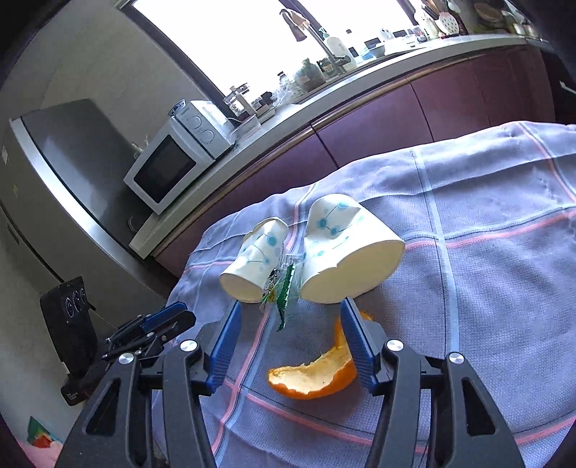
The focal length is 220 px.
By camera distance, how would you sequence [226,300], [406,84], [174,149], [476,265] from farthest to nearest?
[174,149], [406,84], [226,300], [476,265]

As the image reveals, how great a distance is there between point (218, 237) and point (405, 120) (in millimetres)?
603

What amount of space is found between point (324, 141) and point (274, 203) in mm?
318

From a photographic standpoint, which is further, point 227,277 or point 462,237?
point 227,277

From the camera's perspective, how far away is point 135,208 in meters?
0.809

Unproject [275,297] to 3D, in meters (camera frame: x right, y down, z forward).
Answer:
(-0.012, 0.038, 0.174)

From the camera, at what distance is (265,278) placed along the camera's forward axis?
0.215m

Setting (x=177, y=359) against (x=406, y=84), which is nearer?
(x=177, y=359)

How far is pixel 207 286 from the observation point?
323 mm

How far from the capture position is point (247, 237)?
0.893 ft

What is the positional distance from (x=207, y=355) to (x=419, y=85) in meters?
0.755

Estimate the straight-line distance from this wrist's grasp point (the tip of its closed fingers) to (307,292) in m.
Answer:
0.040

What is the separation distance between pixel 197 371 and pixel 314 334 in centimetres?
12.1

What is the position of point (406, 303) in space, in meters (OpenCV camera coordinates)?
(0.085, 0.039, 0.141)

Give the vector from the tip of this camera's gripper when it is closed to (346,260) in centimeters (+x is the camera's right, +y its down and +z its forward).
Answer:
(3.7, -3.0, 1.6)

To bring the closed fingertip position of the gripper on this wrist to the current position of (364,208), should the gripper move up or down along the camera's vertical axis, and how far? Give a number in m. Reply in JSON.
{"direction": "up", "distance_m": 0.069}

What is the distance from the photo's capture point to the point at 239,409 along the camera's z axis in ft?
0.515

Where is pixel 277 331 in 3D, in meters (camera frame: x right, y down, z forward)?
(-0.012, 0.077, 0.199)

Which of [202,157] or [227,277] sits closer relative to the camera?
[227,277]

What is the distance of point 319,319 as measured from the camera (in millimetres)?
180

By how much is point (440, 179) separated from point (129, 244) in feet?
3.109

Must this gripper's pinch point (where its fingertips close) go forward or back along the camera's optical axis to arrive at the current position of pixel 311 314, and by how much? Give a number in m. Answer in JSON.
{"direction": "forward", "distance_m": 0.059}

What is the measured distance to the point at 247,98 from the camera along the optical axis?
2.602 feet

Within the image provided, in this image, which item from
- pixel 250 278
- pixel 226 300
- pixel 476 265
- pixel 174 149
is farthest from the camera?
pixel 174 149

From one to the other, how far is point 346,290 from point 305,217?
144mm

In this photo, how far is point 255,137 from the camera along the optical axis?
0.586 m

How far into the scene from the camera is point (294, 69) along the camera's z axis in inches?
30.43
